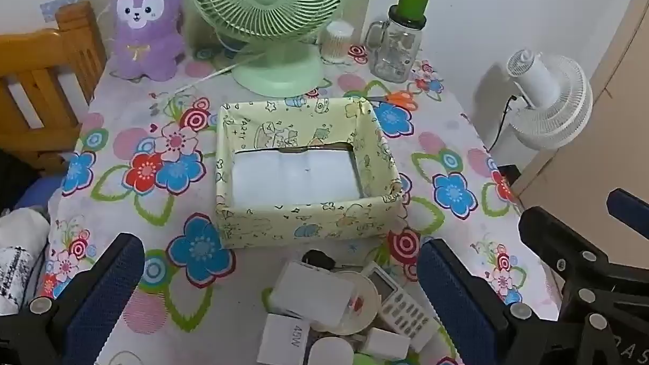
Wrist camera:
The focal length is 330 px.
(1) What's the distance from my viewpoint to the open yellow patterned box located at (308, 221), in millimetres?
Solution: It's roughly 328 millimetres from the lens.
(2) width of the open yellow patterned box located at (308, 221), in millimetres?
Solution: That'd be about 199 millimetres.
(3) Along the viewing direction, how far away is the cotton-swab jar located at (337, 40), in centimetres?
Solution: 59.9 centimetres.
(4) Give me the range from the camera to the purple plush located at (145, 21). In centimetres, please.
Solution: Approximately 49.8 centimetres.
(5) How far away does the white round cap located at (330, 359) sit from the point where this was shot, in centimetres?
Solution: 27.6 centimetres or so.
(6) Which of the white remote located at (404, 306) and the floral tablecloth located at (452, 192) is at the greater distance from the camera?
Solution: That's the floral tablecloth.
